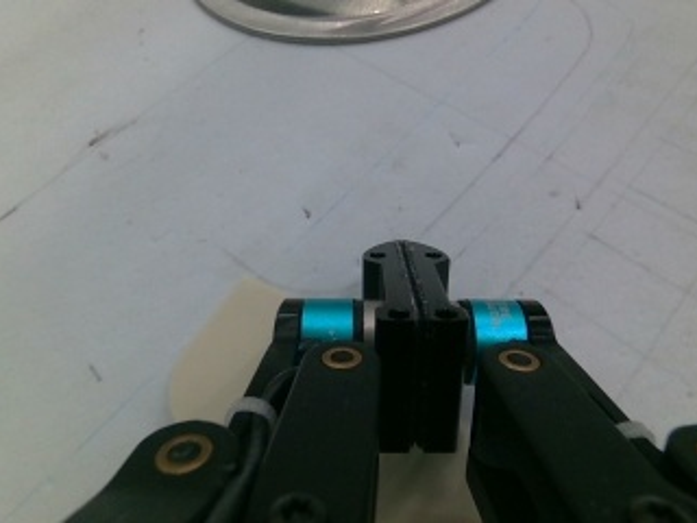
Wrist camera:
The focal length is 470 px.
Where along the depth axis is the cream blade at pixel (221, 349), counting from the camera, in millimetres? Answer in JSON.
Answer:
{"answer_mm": 113}
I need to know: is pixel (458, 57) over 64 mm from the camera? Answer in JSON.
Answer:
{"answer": true}
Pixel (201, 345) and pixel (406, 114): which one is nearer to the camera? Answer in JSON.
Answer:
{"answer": "pixel (201, 345)"}
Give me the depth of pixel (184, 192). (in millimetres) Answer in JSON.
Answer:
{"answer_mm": 138}
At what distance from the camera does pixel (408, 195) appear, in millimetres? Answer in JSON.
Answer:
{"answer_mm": 129}
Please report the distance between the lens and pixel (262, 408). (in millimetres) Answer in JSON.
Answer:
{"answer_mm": 64}
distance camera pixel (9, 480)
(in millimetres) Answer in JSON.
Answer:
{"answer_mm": 103}
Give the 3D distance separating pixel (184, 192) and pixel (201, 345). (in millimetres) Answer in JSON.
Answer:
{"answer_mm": 49}
